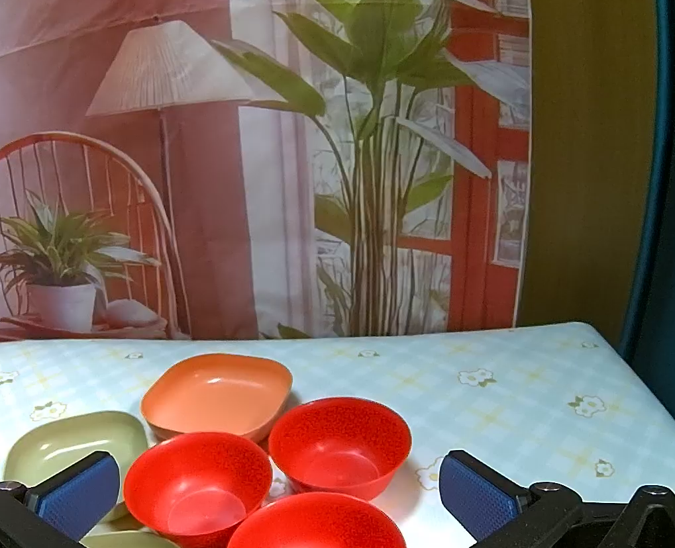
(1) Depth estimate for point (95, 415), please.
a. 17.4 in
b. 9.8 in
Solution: a.
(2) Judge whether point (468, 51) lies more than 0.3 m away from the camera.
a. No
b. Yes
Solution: b.
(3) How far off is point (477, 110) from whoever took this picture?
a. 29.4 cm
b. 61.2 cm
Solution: b.
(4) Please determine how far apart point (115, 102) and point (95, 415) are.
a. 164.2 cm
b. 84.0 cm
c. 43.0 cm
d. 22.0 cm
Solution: c.
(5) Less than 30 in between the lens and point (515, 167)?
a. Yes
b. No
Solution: a.
